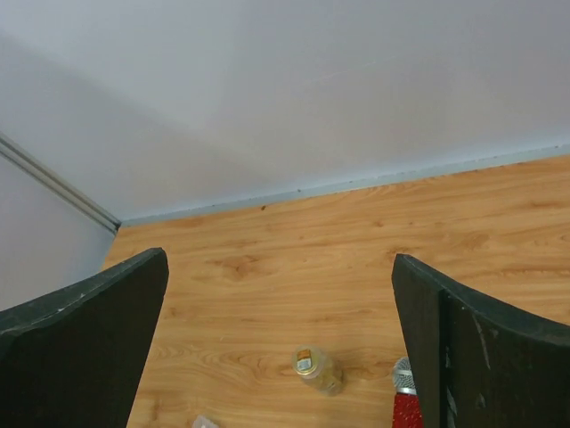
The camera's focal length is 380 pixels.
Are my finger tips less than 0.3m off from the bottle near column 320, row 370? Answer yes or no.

No

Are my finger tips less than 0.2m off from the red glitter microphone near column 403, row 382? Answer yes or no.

No

